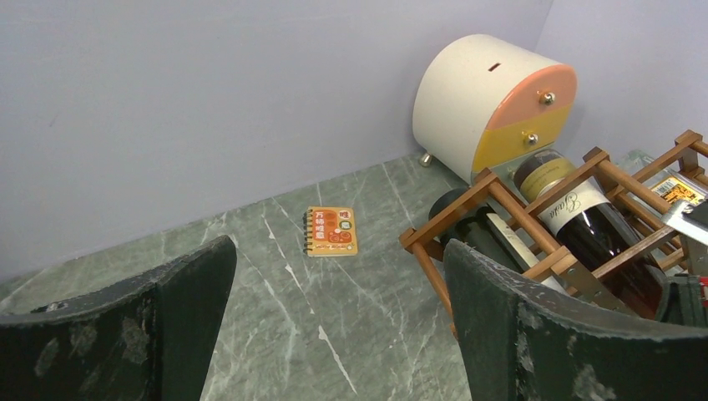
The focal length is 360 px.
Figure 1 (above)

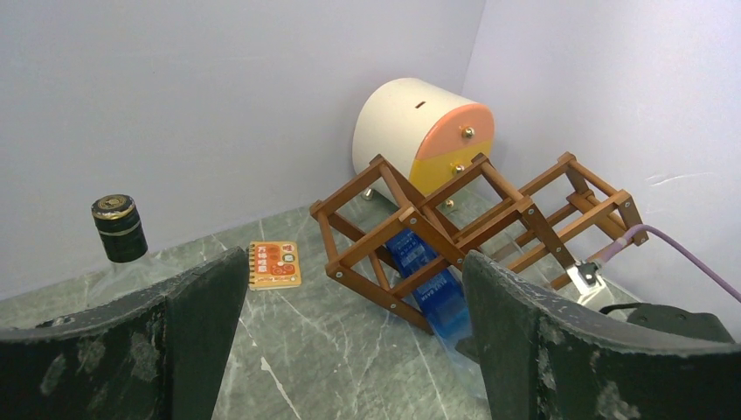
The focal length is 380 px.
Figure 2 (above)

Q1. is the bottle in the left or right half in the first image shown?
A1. right

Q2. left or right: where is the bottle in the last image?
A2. left

